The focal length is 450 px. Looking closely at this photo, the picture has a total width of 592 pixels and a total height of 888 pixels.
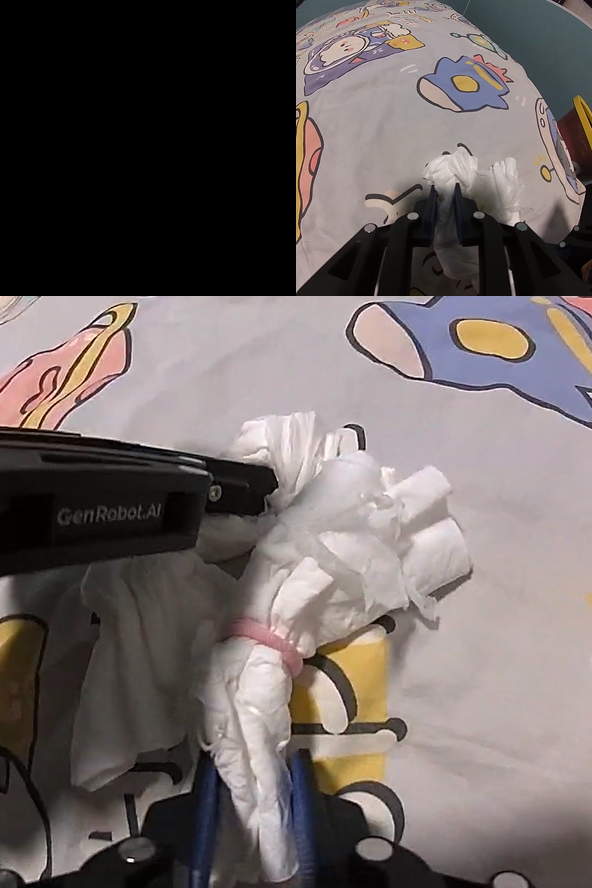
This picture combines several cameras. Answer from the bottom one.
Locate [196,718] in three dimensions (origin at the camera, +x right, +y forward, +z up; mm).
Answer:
(-26, 115, -33)

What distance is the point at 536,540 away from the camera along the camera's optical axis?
147mm

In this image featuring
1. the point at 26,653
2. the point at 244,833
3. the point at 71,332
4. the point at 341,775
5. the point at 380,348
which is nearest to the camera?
the point at 244,833

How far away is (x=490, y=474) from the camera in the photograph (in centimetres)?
16.2

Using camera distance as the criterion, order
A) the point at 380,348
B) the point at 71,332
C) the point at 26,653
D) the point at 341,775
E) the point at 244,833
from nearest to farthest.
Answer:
the point at 244,833 → the point at 341,775 → the point at 26,653 → the point at 380,348 → the point at 71,332

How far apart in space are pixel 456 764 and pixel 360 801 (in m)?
0.031

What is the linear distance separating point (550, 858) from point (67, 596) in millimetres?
196

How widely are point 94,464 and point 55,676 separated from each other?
0.109 m

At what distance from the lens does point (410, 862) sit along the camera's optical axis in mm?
71

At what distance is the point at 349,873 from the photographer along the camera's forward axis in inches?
2.82

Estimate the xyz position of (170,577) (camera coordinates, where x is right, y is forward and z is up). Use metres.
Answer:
(-0.038, 0.134, 0.005)

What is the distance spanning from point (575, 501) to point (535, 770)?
4.04 inches

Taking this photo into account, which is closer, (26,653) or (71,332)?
(26,653)

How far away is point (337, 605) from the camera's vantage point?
12.9 centimetres

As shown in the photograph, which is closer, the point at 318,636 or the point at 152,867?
the point at 152,867

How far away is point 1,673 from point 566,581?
221 millimetres

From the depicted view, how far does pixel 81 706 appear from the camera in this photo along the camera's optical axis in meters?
0.123

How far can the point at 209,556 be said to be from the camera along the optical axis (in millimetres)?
150

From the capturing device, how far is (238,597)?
126 mm

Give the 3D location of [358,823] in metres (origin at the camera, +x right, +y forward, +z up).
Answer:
(0.014, 0.089, -0.050)

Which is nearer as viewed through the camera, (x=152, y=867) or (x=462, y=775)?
(x=152, y=867)

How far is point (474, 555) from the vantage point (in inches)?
5.84

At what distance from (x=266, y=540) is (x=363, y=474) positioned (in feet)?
0.119
